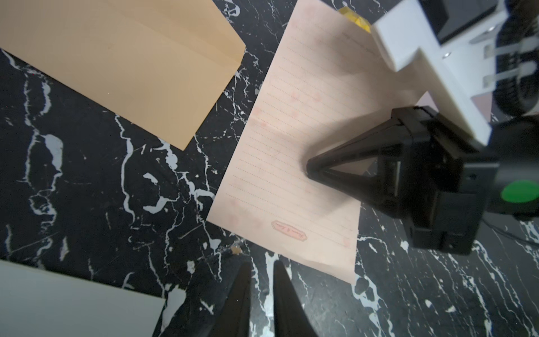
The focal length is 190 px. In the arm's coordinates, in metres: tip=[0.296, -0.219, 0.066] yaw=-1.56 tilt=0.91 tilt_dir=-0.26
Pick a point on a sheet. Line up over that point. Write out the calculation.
Sheet: at (150, 56)
Where the gripper would land: (240, 263)
Gap right in the image ≈ -0.092 m
Gap up in the image ≈ 0.161 m
Image right, in the arm's axes = (cos(yaw), sin(yaw)) = (cos(-1.56), sin(-1.56)) = (0.011, -1.000)
Image up, in the arm's axes = (-sin(yaw), cos(yaw)) = (1.000, 0.011)
Move = gap right · image right + gap up · image up = -0.092 · (0.011, -1.000) + 0.161 · (1.000, 0.011) = (0.160, 0.094) m
New position = tip + move = (0.296, -0.219) + (0.160, 0.094) = (0.456, -0.125) m
Distance to move = √(0.160² + 0.094²) = 0.186 m
Lined up already (within 0.02 m)? 0.186 ≥ 0.02, so no
